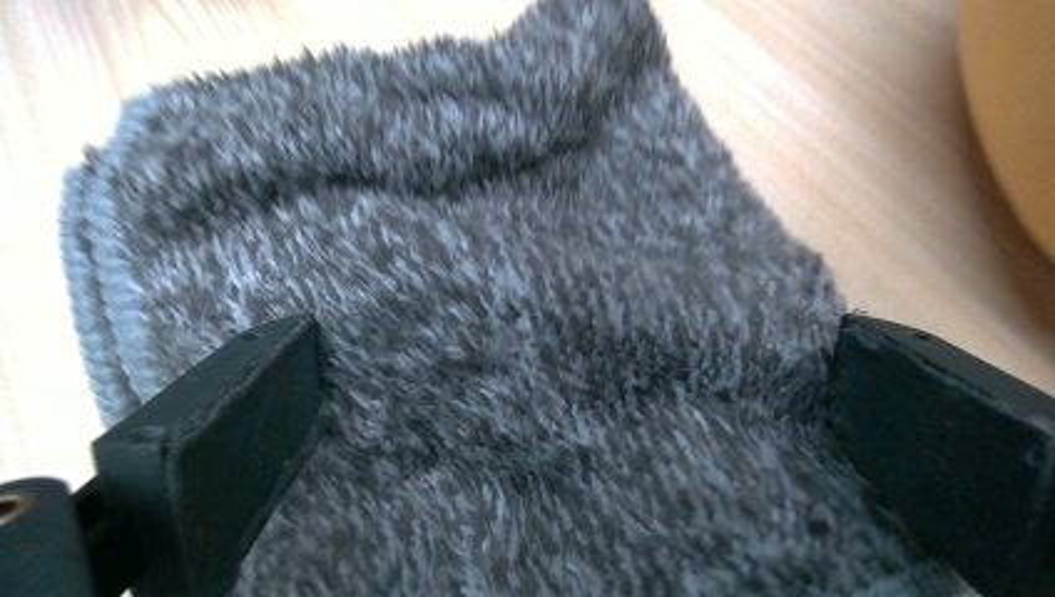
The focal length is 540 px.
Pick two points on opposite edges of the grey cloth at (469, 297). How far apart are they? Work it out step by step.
Physical size ≈ 14.0 cm
Edge pixels: (73, 297), (837, 297)
Apparent size = 837 - 73 = 764 px
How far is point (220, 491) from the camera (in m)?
0.061
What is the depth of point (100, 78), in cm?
14.9
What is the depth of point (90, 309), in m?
0.098
